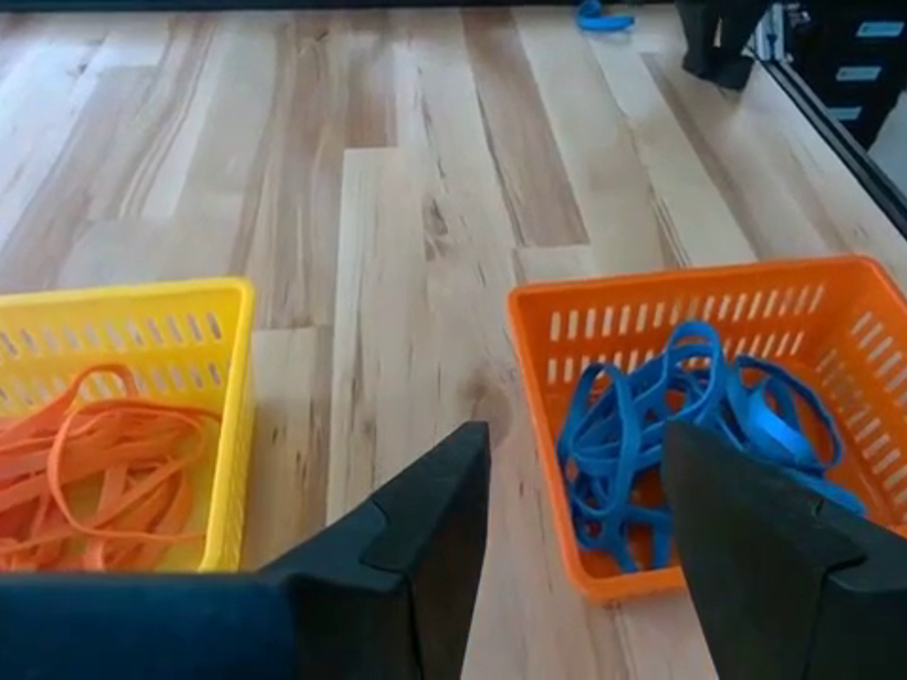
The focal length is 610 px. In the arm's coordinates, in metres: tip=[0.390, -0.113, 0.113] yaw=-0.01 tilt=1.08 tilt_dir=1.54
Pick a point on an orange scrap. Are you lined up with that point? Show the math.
Orange scrap: at (104, 452)
Going straight down, the gripper lands at: (543, 650)
Offset right in the image ≈ -0.156 m
Offset up in the image ≈ 0.055 m
Image right, in the arm's axes = (cos(yaw), sin(yaw)) = (cos(-0.01), sin(-0.01)) = (1.000, -0.010)
Image up, in the arm's axes = (-sin(yaw), cos(yaw)) = (0.010, 1.000)
Move = offset right × image right + offset up × image up = -0.156 × (1.000, -0.010) + 0.055 × (0.010, 1.000) = (-0.155, 0.057) m
New position = tip + move = (0.390, -0.113) + (-0.155, 0.057) = (0.235, -0.056) m
Distance to move = √((-0.155)² + 0.057²) = 0.165 m
Lined up (within 0.02 m)? 0.165 ≥ 0.02, so no
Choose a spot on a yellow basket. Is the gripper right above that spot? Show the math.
Yellow basket: at (8, 346)
Going straight down, the gripper lands at: (543, 650)
Offset right in the image ≈ -0.194 m
Offset up in the image ≈ 0.085 m
Image right, in the arm's axes = (cos(yaw), sin(yaw)) = (cos(-0.01), sin(-0.01)) = (1.000, -0.010)
Image up, in the arm's axes = (-sin(yaw), cos(yaw)) = (0.010, 1.000)
Move = offset right × image right + offset up × image up = -0.194 × (1.000, -0.010) + 0.085 × (0.010, 1.000) = (-0.193, 0.087) m
New position = tip + move = (0.390, -0.113) + (-0.193, 0.087) = (0.197, -0.026) m
Distance to move = √((-0.193)² + 0.087²) = 0.212 m
Lined up (within 0.02 m)? 0.212 ≥ 0.02, so no
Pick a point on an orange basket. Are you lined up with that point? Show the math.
Orange basket: at (815, 314)
Going straight down, the gripper lands at: (543, 650)
Offset right in the image ≈ 0.115 m
Offset up in the image ≈ 0.124 m
Image right, in the arm's axes = (cos(yaw), sin(yaw)) = (cos(-0.01), sin(-0.01)) = (1.000, -0.010)
Image up, in the arm's axes = (-sin(yaw), cos(yaw)) = (0.010, 1.000)
Move = offset right × image right + offset up × image up = 0.115 × (1.000, -0.010) + 0.124 × (0.010, 1.000) = (0.116, 0.123) m
New position = tip + move = (0.390, -0.113) + (0.116, 0.123) = (0.506, 0.010) m
Distance to move = √(0.116² + 0.123²) = 0.169 m
Lined up (within 0.02 m)? 0.169 ≥ 0.02, so no
